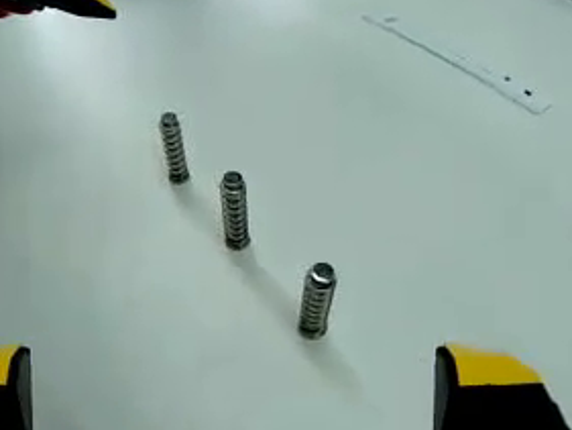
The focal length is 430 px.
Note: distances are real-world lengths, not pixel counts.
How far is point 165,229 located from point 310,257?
0.10 m

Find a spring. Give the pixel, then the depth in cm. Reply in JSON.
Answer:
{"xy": [320, 296], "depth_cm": 21.4}

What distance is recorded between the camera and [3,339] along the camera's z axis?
0.729 feet

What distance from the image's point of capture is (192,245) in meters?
0.28

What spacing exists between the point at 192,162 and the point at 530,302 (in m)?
0.28

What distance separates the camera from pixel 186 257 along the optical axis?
0.913 ft

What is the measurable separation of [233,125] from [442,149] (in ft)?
0.62

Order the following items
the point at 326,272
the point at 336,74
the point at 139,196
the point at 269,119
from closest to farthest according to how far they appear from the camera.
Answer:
the point at 326,272, the point at 139,196, the point at 269,119, the point at 336,74

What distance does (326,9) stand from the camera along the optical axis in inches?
23.10

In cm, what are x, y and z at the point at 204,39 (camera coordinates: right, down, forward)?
(-10.1, -22.1, 50.6)

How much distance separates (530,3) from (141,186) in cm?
80.9

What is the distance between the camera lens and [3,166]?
1.092 feet

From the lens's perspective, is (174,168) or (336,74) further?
(336,74)

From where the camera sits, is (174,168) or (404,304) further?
(174,168)

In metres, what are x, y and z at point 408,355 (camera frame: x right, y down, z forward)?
(0.072, 0.082, 0.234)

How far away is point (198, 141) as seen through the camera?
36.2cm

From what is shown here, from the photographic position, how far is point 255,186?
1.069ft

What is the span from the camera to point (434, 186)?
0.33m
